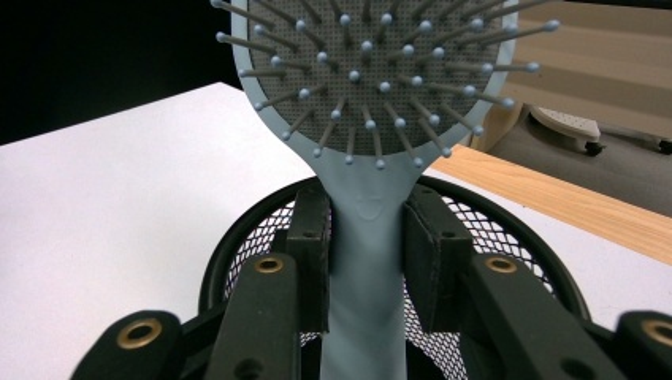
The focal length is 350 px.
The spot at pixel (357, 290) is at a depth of 8.8 cm.
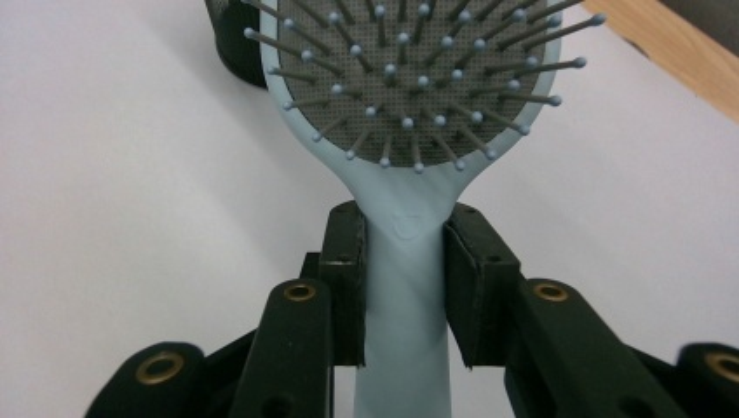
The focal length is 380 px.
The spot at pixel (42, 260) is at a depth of 17.2 cm.
